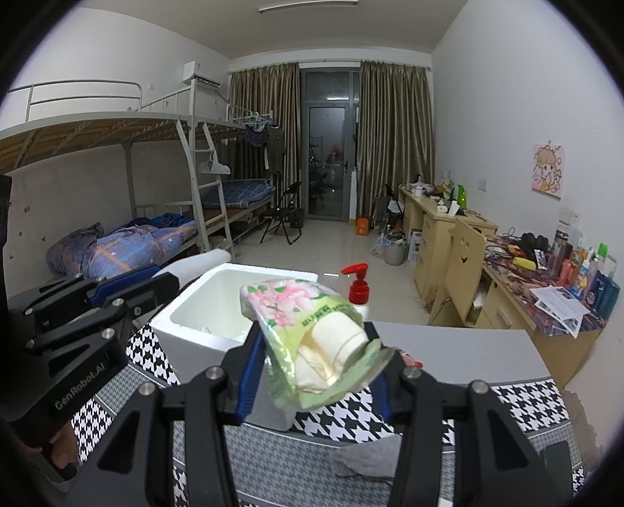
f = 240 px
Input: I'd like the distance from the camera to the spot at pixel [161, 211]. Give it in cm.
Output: 229.8 centimeters
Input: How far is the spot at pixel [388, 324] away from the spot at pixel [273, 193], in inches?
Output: 140.9 inches
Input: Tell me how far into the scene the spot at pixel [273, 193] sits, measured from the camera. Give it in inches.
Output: 146.9 inches
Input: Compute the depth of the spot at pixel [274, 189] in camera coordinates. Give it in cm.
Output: 362.2 centimeters
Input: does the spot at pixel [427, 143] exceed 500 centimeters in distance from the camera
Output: No
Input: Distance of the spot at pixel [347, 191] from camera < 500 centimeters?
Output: Yes
